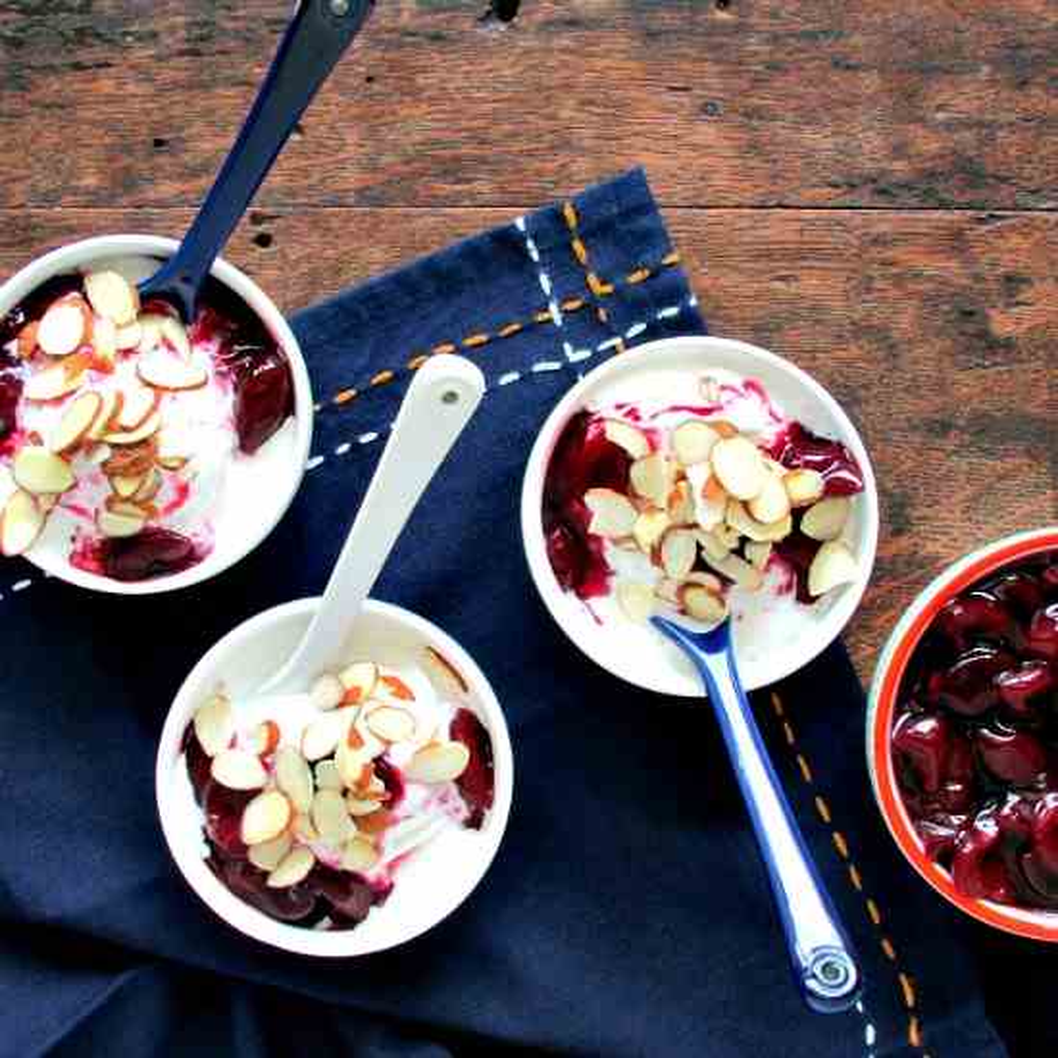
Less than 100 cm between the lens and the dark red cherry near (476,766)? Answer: Yes
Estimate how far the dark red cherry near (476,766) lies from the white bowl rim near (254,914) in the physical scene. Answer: 6.9 cm
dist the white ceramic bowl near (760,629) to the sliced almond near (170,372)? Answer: 16.9 cm
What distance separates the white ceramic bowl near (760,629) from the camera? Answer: 67.9 cm
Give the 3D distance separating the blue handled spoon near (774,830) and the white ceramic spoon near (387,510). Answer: 12.9 cm
